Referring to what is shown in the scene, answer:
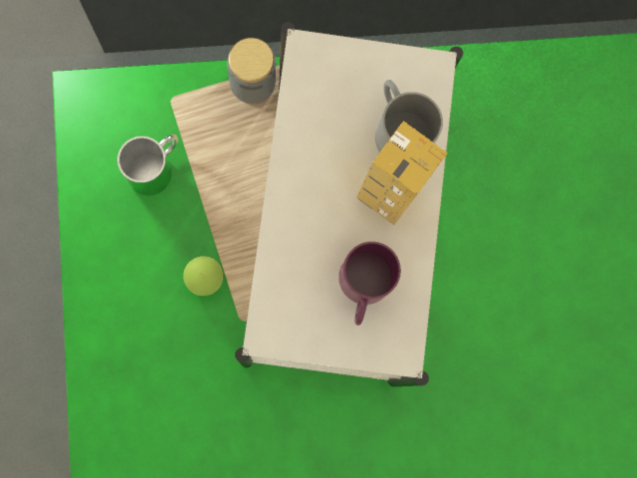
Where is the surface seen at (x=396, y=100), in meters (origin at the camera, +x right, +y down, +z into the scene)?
(0.115, -0.203, 1.345)

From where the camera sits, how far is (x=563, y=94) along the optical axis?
69.70 inches

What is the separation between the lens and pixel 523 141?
5.741ft

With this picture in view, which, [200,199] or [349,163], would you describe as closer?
[349,163]

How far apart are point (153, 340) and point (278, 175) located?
44.2cm

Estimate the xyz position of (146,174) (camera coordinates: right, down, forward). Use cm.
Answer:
(-31.7, -11.9, 169.5)

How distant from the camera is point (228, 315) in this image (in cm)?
166.5

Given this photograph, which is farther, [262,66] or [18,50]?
[18,50]

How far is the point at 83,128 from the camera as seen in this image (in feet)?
5.599

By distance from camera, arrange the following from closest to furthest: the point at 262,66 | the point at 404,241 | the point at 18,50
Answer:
the point at 404,241
the point at 262,66
the point at 18,50

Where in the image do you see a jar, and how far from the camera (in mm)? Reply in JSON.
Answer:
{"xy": [252, 70], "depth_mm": 1608}

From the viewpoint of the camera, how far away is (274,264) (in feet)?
4.513

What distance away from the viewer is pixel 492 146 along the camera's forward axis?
1.745 meters

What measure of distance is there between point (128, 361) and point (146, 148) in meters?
0.386

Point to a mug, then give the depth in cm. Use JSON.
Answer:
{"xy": [368, 275], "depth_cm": 137.7}

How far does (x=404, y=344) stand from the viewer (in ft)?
4.484

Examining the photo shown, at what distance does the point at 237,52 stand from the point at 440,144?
423mm

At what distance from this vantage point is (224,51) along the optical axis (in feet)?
8.183

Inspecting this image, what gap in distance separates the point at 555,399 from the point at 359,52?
730mm
